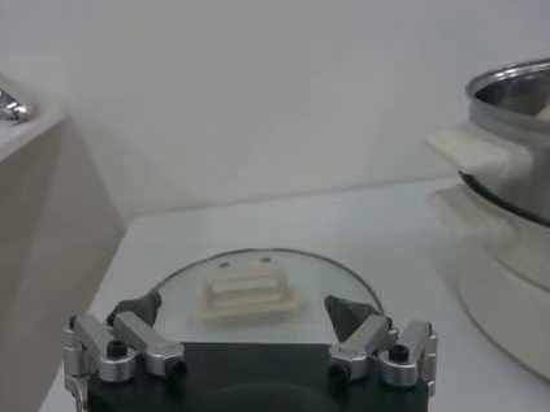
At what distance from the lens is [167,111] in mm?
667

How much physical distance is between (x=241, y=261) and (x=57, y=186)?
37.9 centimetres

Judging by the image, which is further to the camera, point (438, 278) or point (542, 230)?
point (438, 278)

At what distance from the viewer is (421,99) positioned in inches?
26.86

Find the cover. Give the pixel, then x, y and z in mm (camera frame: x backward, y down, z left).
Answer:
(247, 289), at (-450, 87, 30)

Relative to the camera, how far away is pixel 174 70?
64.1 cm

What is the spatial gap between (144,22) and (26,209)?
15.59 inches

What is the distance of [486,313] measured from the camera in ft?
1.356

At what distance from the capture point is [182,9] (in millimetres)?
604

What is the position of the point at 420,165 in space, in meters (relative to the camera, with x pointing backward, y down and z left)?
(-0.730, -0.067, -0.237)

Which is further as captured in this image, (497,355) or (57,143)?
(57,143)

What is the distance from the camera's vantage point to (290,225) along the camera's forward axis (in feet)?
2.128

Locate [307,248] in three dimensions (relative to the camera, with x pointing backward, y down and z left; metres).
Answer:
(-0.592, 0.058, -0.042)

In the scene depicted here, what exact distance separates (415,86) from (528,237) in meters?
0.392

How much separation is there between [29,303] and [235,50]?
2.086 ft

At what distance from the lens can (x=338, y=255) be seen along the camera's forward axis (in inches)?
22.43

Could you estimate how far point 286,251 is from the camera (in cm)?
58.4
